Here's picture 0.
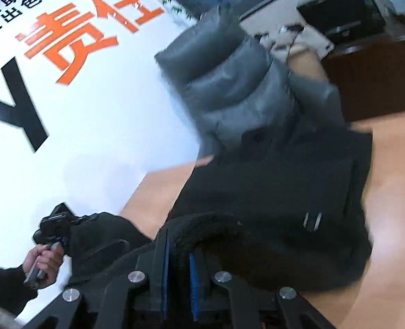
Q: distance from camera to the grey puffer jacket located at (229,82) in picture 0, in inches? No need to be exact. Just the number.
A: 41
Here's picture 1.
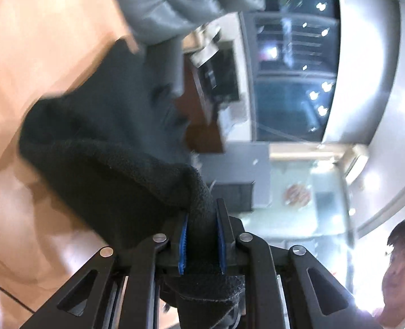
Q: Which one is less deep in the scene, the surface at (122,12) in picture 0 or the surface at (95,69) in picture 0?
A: surface at (95,69) in picture 0
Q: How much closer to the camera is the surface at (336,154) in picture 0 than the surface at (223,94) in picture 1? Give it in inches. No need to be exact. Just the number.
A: 46
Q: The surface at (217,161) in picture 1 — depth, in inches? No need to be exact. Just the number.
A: 95
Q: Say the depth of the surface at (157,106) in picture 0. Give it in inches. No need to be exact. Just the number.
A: 47
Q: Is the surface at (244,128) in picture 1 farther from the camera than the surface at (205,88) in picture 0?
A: yes
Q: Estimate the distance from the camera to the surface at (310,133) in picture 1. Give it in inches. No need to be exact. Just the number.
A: 87
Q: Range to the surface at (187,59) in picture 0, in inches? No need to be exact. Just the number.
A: 39
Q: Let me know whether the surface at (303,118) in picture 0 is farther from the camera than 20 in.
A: yes
